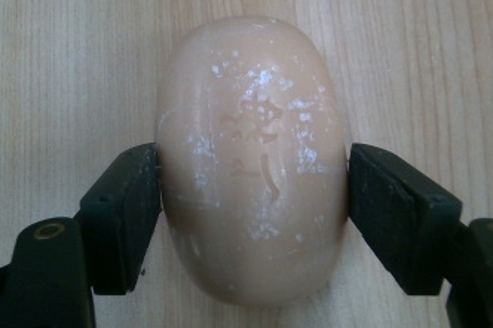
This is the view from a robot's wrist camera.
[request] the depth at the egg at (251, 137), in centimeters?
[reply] 7.8 centimeters
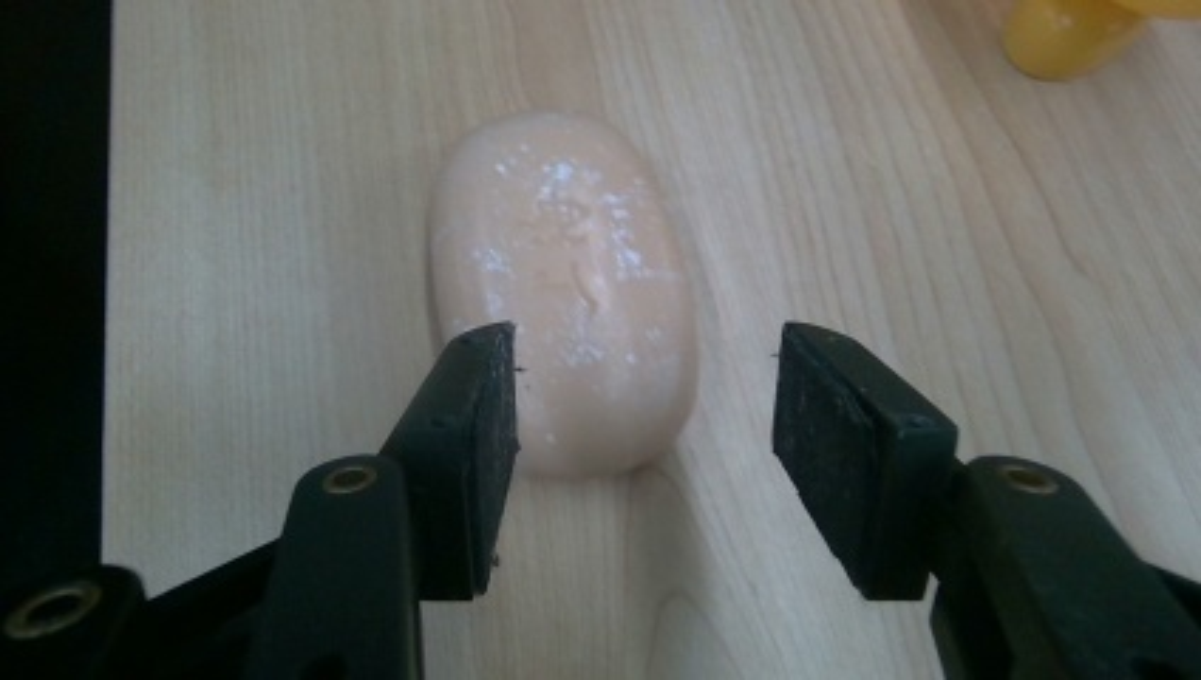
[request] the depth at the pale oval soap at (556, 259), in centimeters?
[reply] 13.4 centimeters
